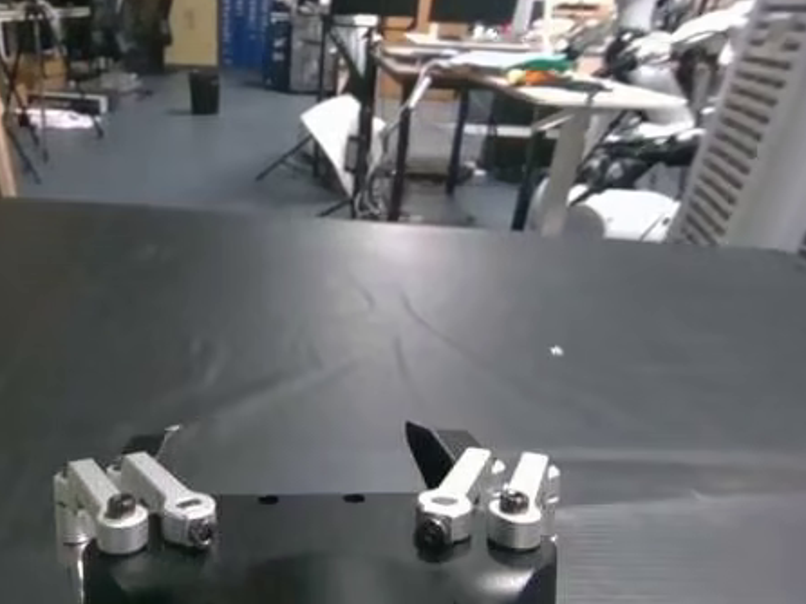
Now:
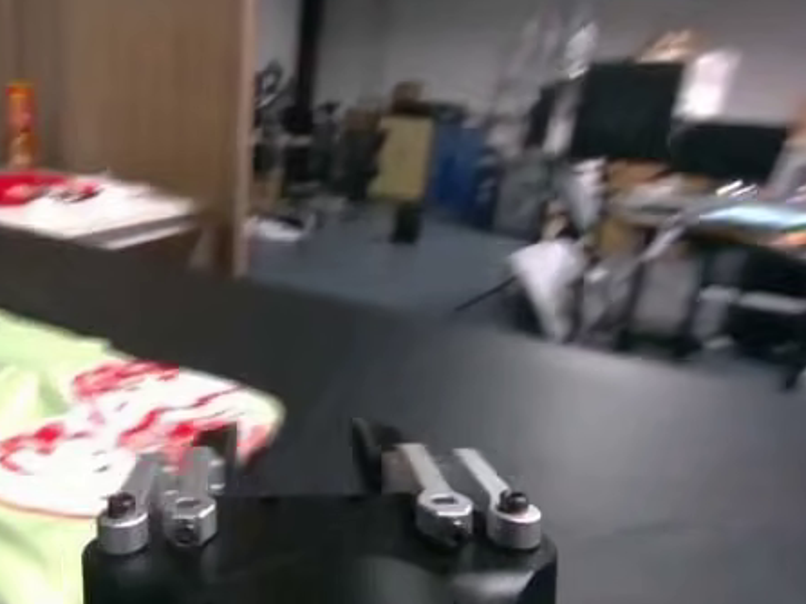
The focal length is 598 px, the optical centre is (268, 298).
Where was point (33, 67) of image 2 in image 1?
out of view
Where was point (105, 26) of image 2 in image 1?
out of view
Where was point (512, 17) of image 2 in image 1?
out of view
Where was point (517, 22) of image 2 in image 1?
out of view
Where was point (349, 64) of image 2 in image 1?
out of view
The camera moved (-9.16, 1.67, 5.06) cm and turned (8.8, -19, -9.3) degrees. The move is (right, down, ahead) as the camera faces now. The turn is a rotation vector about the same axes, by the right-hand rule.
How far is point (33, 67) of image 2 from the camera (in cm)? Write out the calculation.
Same point in image 1: out of view, so can't triangulate
Depth ≈ 153.9 cm
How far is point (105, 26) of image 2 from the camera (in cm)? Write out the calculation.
Same point in image 1: out of view, so can't triangulate
Depth ≈ 147.0 cm
